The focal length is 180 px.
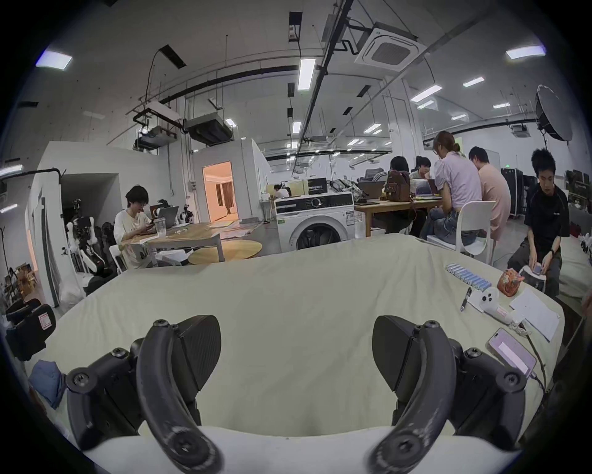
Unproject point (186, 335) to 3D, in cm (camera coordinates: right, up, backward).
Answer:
(-5.8, -5.2, -7.2)

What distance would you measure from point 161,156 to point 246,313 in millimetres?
6709

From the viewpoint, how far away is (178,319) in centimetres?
42.9

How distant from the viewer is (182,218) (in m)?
3.074

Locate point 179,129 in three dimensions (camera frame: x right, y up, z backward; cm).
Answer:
(-391.0, 362.8, -432.7)

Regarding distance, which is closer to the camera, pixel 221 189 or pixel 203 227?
pixel 203 227

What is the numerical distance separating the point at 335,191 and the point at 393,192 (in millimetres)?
533

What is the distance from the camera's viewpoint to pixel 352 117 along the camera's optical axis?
6.728 m

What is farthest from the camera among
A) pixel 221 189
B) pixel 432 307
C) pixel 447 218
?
pixel 221 189

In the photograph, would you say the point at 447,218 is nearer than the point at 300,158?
Yes

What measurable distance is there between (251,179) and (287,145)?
9.967 ft

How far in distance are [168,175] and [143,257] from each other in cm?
507.1

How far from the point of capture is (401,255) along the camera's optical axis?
27.55 inches

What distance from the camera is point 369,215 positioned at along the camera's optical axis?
1308mm

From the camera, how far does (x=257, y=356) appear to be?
1.009 ft

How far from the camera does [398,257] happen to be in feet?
2.251

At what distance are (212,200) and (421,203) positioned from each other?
6544 millimetres

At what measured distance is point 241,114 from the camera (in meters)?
6.303

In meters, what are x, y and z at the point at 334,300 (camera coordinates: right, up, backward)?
(0.111, -0.183, -0.482)

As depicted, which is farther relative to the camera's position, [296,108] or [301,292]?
[296,108]

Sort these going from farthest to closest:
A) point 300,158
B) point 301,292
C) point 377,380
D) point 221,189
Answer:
point 300,158
point 221,189
point 301,292
point 377,380

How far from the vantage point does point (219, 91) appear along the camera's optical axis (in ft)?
14.282

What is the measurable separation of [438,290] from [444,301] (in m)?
0.058
